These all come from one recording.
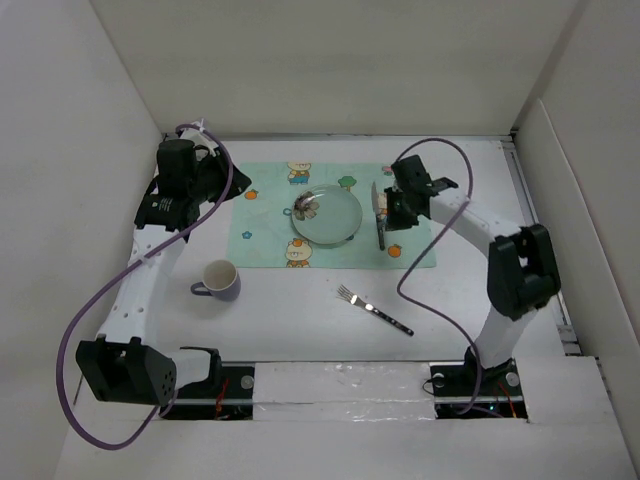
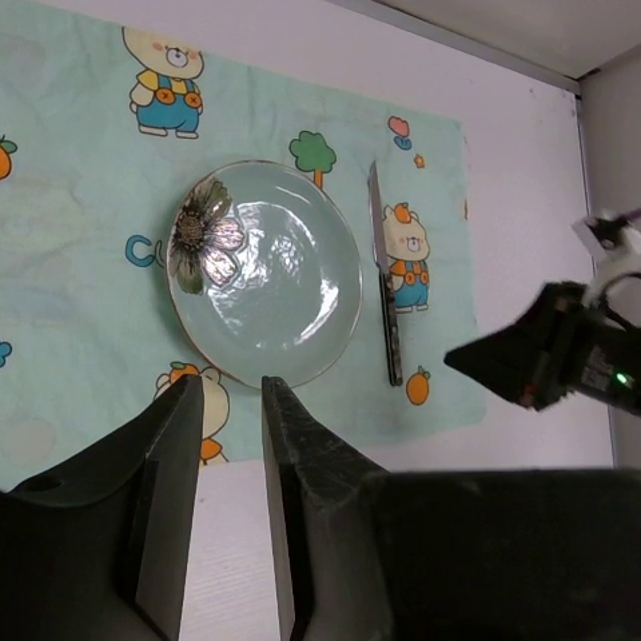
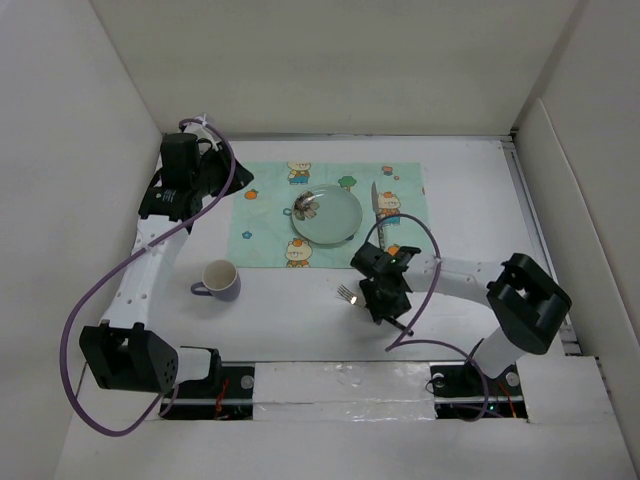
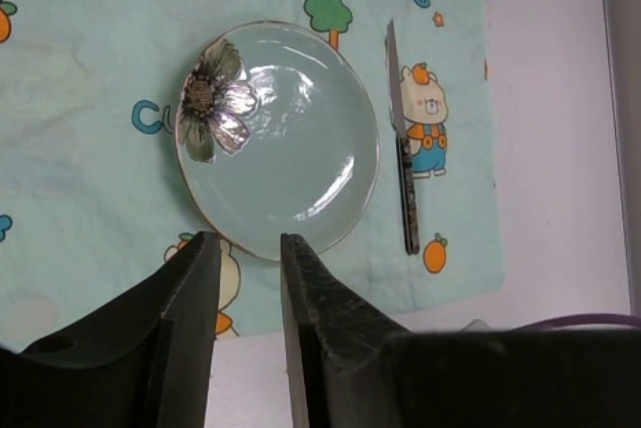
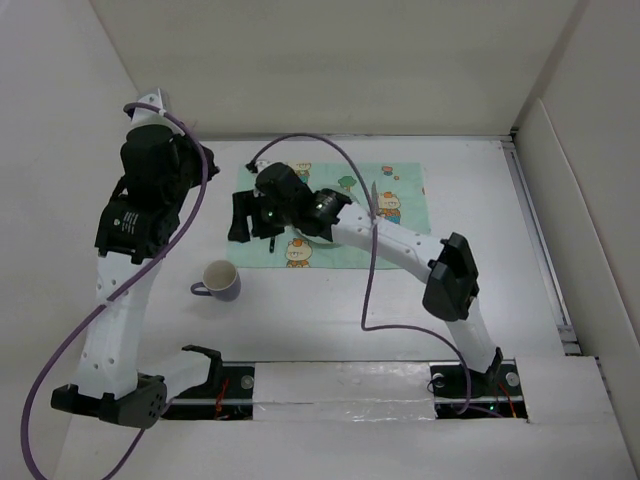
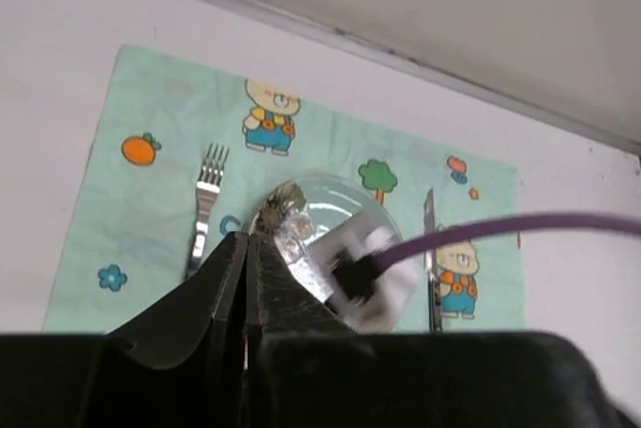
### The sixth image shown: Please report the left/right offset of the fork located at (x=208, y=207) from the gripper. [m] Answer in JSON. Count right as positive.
{"right_m": -0.057}

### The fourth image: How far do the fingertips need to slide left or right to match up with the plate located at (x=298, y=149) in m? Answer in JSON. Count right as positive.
{"right_m": 0.034}

